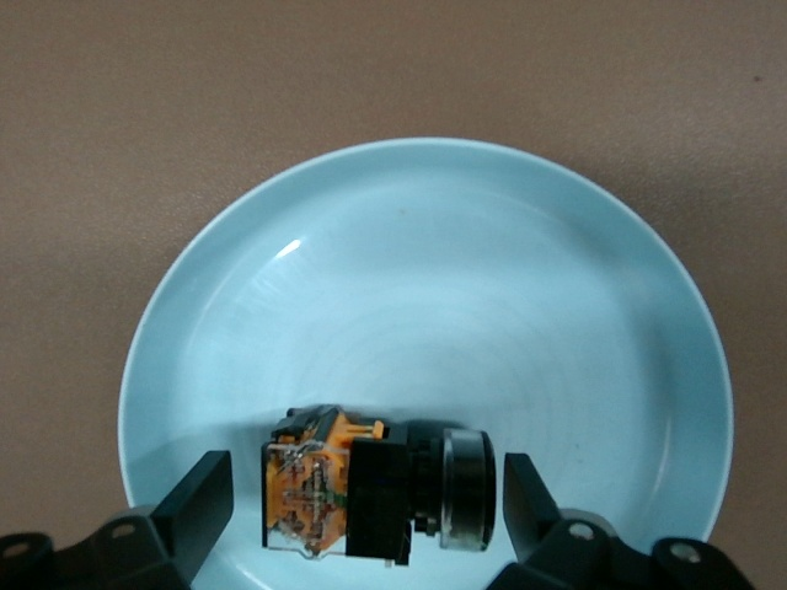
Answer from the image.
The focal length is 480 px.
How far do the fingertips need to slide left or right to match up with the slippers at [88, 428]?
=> Not found
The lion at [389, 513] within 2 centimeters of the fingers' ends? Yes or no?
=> Not visible
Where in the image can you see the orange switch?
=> [369, 492]
